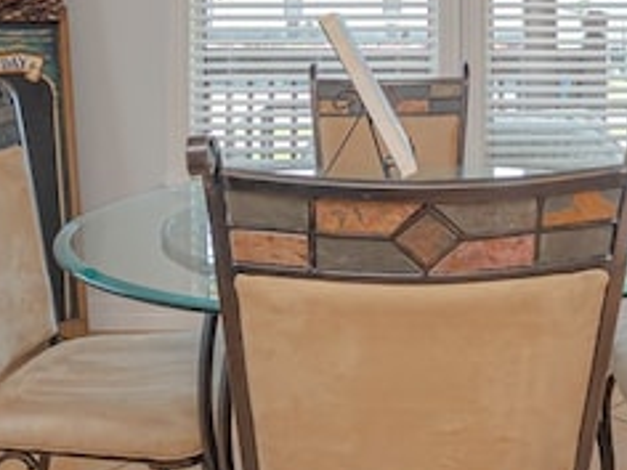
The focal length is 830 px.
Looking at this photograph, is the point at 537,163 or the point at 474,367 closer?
the point at 474,367

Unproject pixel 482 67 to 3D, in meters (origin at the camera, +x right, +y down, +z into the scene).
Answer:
(0.66, -0.66, 3.19)

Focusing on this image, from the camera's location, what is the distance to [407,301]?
87 centimetres

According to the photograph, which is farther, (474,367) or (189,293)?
(189,293)

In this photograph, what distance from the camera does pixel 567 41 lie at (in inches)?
125

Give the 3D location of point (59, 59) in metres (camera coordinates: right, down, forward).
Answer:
(-0.92, -0.64, 3.00)

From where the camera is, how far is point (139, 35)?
3190mm

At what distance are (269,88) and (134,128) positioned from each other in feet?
1.81

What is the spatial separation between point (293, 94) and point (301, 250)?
2.41m

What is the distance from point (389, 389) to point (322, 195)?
228 mm

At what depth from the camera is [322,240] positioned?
2.85 ft

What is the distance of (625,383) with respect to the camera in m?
1.57

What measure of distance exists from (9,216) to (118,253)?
0.29 metres

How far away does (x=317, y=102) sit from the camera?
256cm

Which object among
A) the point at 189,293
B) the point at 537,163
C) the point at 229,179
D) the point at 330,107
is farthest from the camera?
the point at 537,163

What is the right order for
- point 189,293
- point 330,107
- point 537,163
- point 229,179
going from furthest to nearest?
point 537,163 → point 330,107 → point 189,293 → point 229,179

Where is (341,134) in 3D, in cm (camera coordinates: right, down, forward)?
(9, -32, 256)

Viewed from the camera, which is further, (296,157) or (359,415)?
(296,157)

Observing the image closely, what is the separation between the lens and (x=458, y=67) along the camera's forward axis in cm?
319

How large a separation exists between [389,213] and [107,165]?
8.47ft

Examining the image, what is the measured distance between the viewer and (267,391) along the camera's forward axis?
0.93 m

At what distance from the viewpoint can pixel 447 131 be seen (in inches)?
101

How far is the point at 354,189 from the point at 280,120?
242 cm
